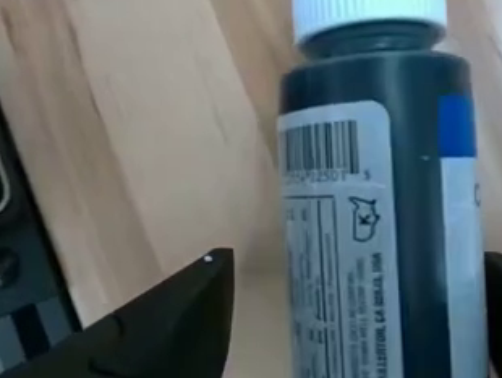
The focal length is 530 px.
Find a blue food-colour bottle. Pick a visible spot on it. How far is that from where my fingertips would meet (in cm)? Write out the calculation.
Where the fingertips would meet: at (360, 271), depth ≈ 10.9 cm
Blue food-colour bottle: at (378, 145), depth ≈ 7.5 cm
Forward = object depth − fingertip depth = 7.5 − 10.9 = -3.4 cm
Right of the fingertips ≈ -0.1 cm
Down from the fingertips ≈ -2.4 cm
Distance = √(forward² + right² + down²) = √((-3.4)² + (-0.1)² + (-2.4)²) = 4.2 cm
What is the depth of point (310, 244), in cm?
7.9
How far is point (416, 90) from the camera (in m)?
0.07
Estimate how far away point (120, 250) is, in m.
0.12
